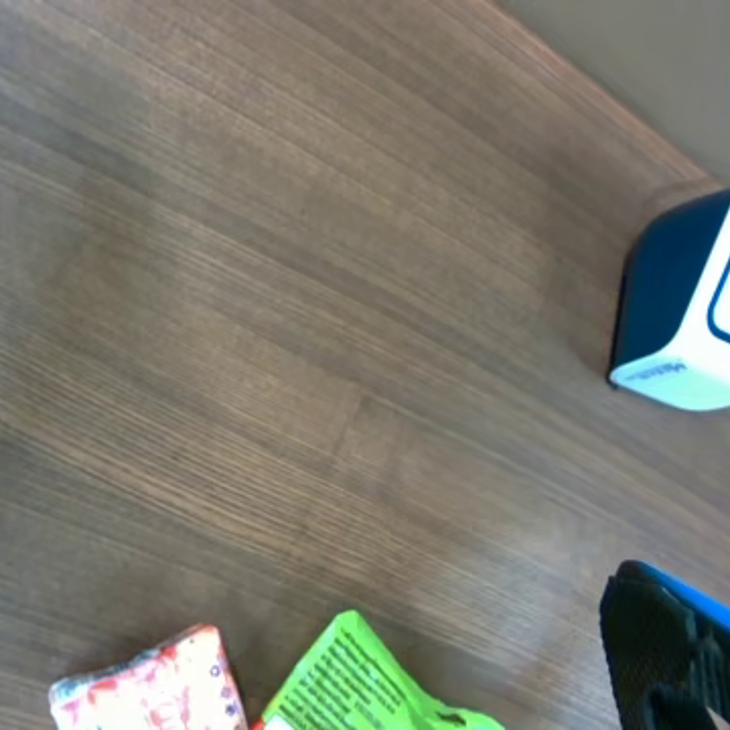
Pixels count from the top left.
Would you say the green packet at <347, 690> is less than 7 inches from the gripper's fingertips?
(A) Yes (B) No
(B)

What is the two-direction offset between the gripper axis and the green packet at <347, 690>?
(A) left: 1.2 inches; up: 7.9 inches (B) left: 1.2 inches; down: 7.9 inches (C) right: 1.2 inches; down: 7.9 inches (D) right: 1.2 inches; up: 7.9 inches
(C)

